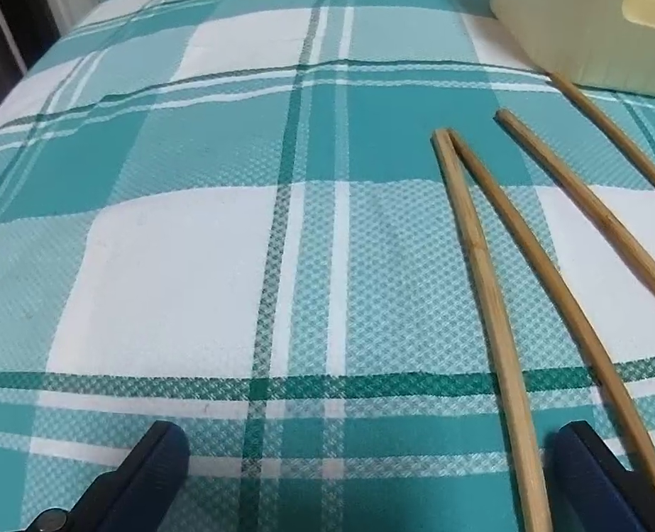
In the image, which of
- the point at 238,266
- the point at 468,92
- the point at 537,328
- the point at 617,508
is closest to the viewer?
the point at 617,508

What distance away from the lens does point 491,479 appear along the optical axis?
9.6 centimetres

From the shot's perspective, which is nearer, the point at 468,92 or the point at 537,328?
the point at 537,328

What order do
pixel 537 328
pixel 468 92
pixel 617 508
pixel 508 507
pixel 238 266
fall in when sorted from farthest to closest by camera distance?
pixel 468 92 → pixel 238 266 → pixel 537 328 → pixel 508 507 → pixel 617 508

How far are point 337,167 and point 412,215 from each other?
3.7 cm

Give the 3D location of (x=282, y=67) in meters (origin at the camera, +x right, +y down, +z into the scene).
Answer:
(-0.026, -0.108, 0.219)

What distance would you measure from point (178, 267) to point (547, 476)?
0.131 meters

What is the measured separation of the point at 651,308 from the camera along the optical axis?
4.63 inches

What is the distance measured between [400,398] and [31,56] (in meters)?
0.841

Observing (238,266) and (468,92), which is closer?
(238,266)

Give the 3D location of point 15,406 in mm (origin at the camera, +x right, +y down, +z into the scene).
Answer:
(-111, 45, 119)

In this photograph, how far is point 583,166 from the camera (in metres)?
0.159

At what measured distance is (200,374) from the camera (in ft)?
0.399

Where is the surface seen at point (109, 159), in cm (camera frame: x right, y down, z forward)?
(-10.5, -5.3, 18.9)

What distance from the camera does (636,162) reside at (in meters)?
0.158

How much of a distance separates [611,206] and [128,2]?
18.06 inches

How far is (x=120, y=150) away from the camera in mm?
192

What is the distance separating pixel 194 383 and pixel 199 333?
1.6 cm

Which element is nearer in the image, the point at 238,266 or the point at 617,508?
the point at 617,508

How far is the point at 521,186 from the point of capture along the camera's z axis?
15.3 cm

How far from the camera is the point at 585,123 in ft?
0.580

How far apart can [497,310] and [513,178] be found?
0.063 meters

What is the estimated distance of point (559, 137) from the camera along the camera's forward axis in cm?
17.0
